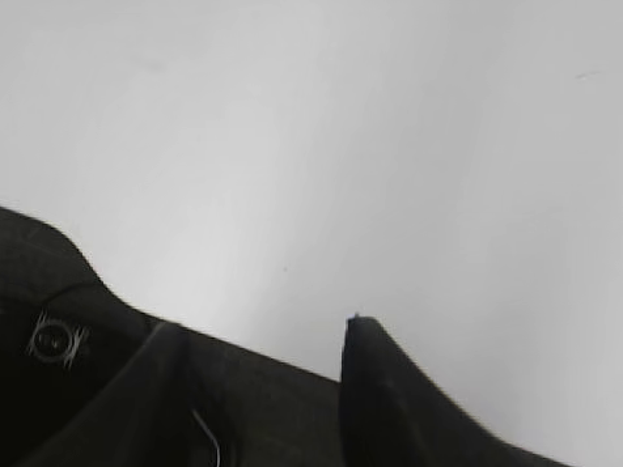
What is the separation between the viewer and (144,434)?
7.9 cm

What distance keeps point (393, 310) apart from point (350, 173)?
68 mm

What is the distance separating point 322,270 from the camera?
300 millimetres

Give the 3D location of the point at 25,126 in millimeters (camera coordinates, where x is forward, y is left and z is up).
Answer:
(308, 140, 52)

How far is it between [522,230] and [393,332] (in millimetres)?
77

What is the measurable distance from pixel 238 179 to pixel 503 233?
0.126 meters

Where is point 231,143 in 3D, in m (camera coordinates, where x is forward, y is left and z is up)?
(0.309, 0.039, 0.044)

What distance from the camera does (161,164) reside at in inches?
12.07

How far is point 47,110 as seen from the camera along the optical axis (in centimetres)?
30.9

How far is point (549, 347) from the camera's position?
296mm

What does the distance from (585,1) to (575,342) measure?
163 mm

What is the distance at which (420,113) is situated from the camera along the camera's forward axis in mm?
313

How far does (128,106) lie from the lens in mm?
310

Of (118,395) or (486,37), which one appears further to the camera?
(486,37)

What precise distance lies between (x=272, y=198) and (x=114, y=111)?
0.292 feet

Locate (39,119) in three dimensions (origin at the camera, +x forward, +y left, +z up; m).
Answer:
(0.308, 0.133, 0.056)

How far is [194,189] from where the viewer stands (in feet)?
1.000

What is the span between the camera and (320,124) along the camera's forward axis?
0.311 meters

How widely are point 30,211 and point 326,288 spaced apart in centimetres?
14.5

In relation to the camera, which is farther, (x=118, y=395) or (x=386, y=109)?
(x=386, y=109)

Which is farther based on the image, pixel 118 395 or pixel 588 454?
pixel 588 454
